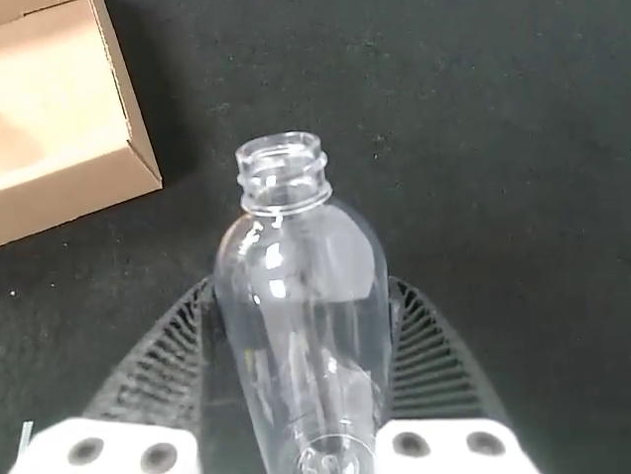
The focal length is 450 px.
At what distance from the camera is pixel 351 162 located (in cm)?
25.2

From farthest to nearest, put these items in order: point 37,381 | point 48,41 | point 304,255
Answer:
point 48,41 → point 37,381 → point 304,255

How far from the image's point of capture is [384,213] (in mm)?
244

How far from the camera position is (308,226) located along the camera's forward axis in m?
0.115

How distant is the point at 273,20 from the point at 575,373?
0.259 metres

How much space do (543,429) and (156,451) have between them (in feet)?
0.654

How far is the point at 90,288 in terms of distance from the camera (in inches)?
9.38

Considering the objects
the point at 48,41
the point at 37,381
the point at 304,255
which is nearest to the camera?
the point at 304,255

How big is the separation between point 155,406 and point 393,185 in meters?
0.188

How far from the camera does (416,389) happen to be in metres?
0.090

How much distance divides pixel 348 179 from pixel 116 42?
0.533ft

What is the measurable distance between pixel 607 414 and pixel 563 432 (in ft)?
0.077

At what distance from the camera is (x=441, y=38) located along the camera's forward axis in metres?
0.271

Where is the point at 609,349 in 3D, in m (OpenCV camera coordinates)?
(0.144, 0.055, 0.222)

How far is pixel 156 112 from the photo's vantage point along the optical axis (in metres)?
0.264

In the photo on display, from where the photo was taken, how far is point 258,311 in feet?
0.383

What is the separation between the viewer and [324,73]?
268 millimetres

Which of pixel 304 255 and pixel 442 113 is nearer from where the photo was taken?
pixel 304 255

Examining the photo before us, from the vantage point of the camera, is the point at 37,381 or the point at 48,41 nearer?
the point at 37,381

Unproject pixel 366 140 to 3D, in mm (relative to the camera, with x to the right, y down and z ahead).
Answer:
(29, -55, 255)

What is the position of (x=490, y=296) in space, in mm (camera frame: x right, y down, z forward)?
(89, 30, 230)

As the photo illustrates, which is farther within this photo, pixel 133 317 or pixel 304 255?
pixel 133 317
